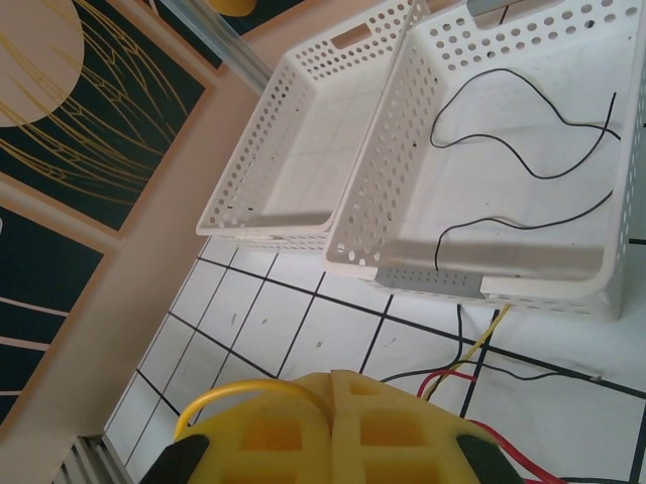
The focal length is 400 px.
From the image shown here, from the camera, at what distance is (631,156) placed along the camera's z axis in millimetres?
220

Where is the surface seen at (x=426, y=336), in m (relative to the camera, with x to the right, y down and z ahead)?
(0.088, 0.076, 0.337)

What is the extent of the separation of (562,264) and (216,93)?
0.671 metres

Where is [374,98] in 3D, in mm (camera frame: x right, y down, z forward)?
(72, -205, 551)

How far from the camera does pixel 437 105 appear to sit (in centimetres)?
45.0

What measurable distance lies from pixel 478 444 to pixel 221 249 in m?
0.604

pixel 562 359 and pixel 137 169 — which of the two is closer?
pixel 562 359

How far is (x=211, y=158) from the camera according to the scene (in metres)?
0.759

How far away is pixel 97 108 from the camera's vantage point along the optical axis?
625mm

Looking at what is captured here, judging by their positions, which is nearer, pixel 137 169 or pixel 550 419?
pixel 550 419

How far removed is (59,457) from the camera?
63.4 cm

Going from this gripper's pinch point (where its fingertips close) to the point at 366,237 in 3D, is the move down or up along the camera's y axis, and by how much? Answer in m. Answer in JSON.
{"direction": "up", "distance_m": 0.043}

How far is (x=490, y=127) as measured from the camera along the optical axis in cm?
39.4

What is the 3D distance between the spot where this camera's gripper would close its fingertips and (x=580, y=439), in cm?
22.9

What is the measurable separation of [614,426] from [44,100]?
74.8 cm

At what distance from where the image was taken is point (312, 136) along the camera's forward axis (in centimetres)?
61.2

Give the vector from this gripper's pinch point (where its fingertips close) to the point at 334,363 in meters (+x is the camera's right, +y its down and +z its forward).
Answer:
(0.009, 0.079, 0.294)

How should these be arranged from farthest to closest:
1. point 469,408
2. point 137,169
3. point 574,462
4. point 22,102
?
1. point 137,169
2. point 22,102
3. point 469,408
4. point 574,462

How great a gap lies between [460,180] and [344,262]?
14.3 cm

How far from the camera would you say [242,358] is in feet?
1.566

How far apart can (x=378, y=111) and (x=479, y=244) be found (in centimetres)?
16.1

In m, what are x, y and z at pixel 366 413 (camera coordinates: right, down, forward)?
(0.008, 0.030, 0.071)

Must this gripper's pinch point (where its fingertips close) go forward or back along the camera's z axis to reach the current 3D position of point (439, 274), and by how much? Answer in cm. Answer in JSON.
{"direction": "forward", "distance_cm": 16.6}

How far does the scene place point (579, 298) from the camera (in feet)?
0.671

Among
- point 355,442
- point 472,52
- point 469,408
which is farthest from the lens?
point 472,52

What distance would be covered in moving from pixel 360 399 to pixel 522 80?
1.376 feet

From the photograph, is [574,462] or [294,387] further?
[574,462]
